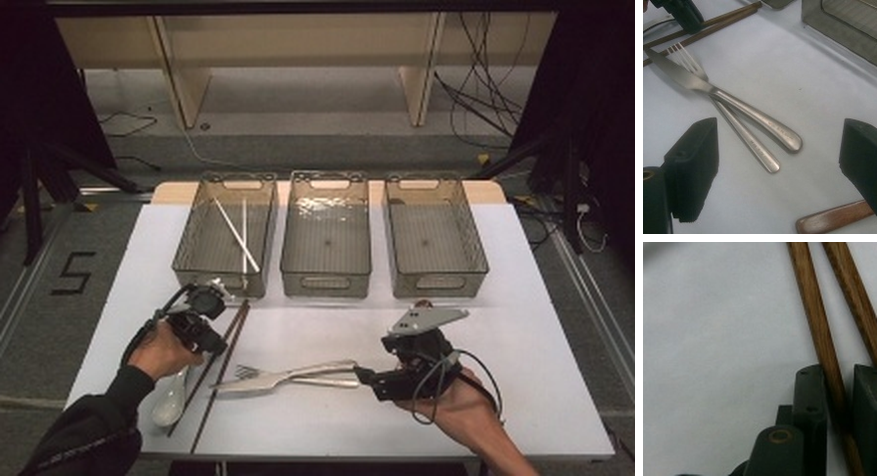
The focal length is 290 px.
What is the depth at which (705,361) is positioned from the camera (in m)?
0.111

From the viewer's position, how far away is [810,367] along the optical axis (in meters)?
0.103

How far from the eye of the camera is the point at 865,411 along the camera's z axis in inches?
2.95

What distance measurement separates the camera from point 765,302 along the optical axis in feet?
0.353

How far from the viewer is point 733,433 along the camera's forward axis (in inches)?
4.35

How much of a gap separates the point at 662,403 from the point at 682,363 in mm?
17

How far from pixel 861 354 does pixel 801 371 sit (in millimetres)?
22

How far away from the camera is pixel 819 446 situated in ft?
0.227

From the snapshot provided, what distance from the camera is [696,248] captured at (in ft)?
0.364

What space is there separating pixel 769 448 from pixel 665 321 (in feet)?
0.227

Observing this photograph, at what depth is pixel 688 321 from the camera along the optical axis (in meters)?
0.112

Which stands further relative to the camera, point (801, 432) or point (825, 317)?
point (825, 317)

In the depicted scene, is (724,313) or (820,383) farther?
(724,313)

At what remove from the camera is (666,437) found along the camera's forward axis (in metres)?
0.114

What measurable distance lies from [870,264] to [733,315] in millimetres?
53

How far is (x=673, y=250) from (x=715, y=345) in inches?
1.44

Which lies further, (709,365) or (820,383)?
(709,365)

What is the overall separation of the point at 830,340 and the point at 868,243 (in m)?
0.037

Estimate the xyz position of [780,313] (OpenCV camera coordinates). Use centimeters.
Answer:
(0.8, -1.7, 10.7)

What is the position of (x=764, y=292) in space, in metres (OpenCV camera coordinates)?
(0.002, -0.024, 0.108)

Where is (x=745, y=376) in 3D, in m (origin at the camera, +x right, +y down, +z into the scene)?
(-0.005, 0.006, 0.109)
